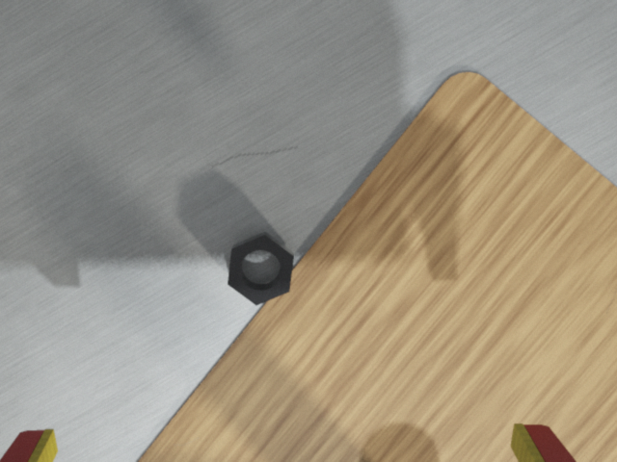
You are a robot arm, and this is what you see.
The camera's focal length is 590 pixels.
Tell me whether the jaws would still fall short of the spot at 403,341 once pushed 8cm along their axis. Yes or no?
Answer:
No.
The nut - up or down from the gripper's centerline in the wrist image?
Answer:
Up.
How do I reposition the tool tip sideways and up or down so it's aimed at the spot at 491,259?
Answer:
6.8cm to the right; 2.0cm up.
